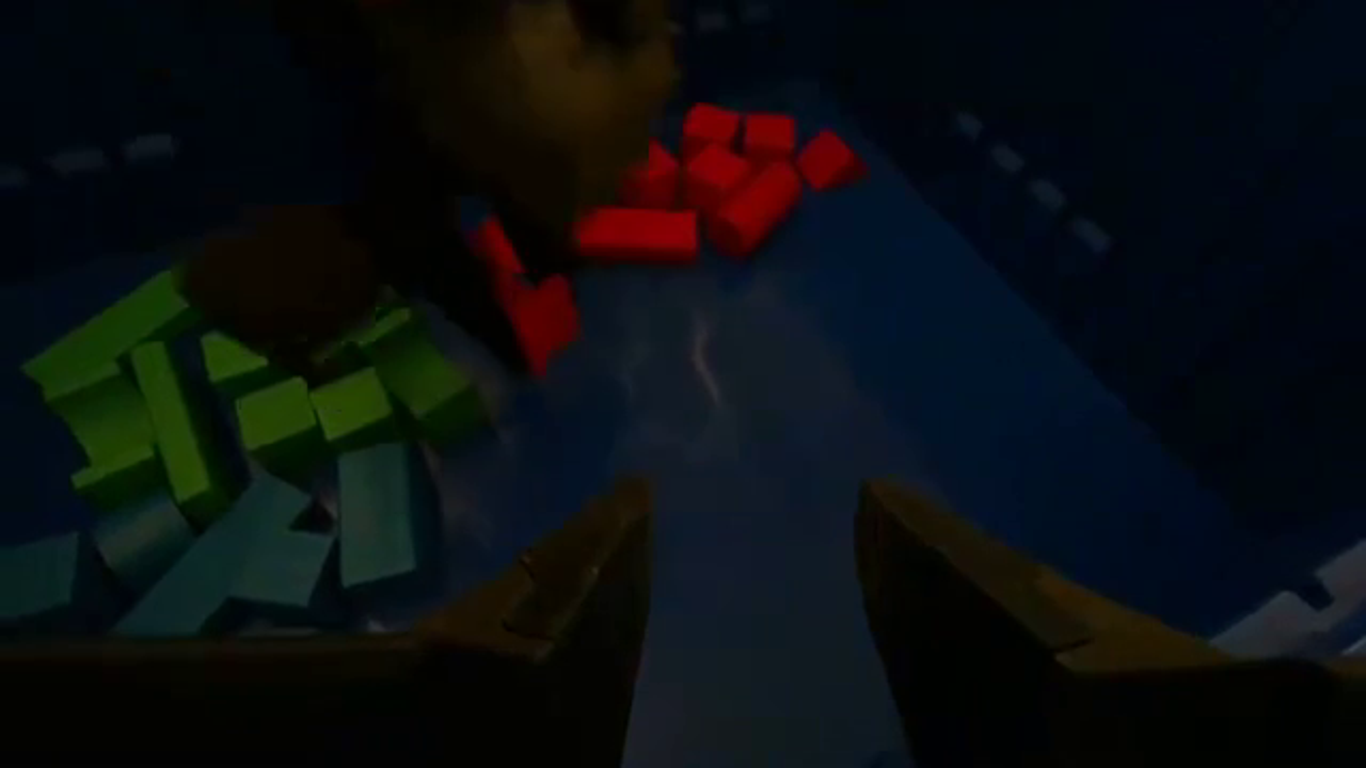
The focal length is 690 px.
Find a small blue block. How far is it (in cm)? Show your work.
Position in the image: (387, 502)
Endpoints: (384, 444), (390, 589)
Span in pixels = √((390 - 384)² + (589 - 444)²) = 145 px
Real span ≈ 6.1 cm
Distance from the camera = focal length × real span / span in pixels = 690 × 6.1 / 145 = 29.0 cm
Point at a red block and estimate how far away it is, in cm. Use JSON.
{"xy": [760, 205], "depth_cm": 39.9}
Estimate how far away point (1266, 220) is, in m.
0.267
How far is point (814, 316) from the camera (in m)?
0.382
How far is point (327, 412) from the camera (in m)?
0.304
